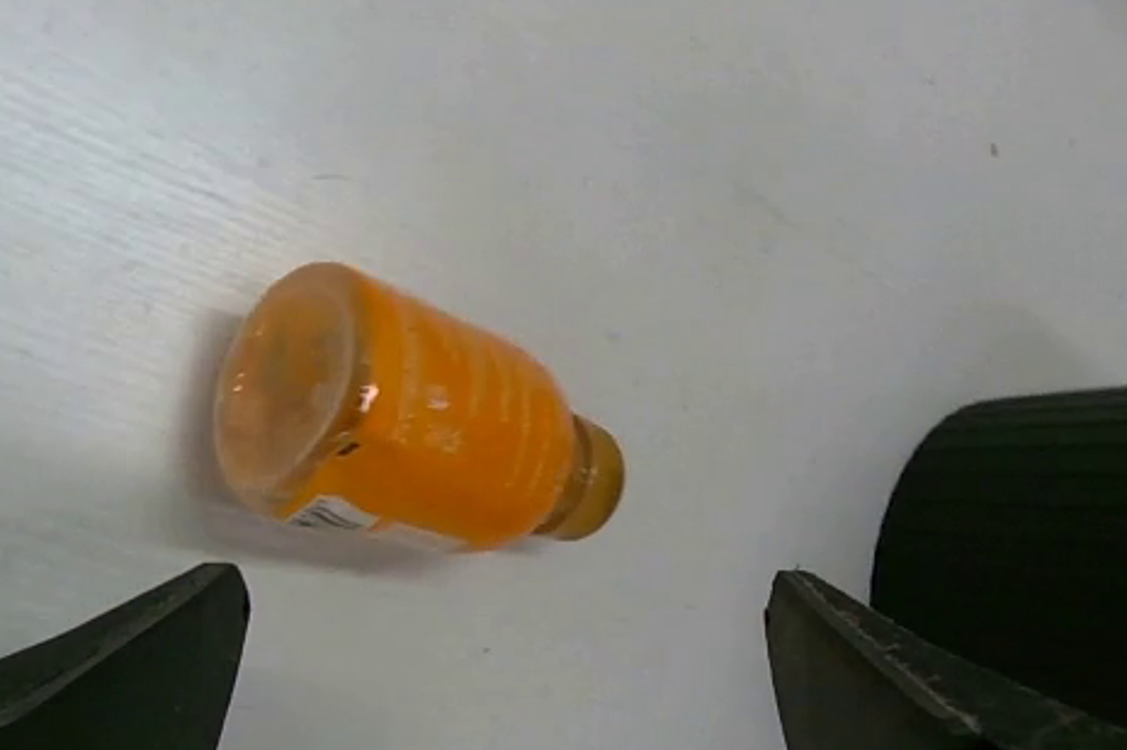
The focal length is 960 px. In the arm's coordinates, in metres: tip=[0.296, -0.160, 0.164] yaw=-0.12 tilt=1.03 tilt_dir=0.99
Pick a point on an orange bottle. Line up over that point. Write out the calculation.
Orange bottle: pixel (372, 413)
Spot straight below the gripper: (219, 538)
Error right in the image ~ 0.010 m
Error up in the image ~ 0.030 m
Image right, in the arm's axes = (cos(yaw), sin(yaw)) = (cos(-0.12), sin(-0.12)) = (0.993, -0.120)
Image up, in the arm's axes = (-sin(yaw), cos(yaw)) = (0.120, 0.993)
Move = error right * image right + error up * image up = 0.010 * (0.993, -0.120) + 0.030 * (0.120, 0.993) = (0.014, 0.029) m
Goal = tip + move = (0.296, -0.160) + (0.014, 0.029) = (0.310, -0.131) m
Length of the move = sqrt(0.014**2 + 0.029**2) = 0.032 m
Lined up to begin with (within 0.02 m)? 0.032 >= 0.02, so no
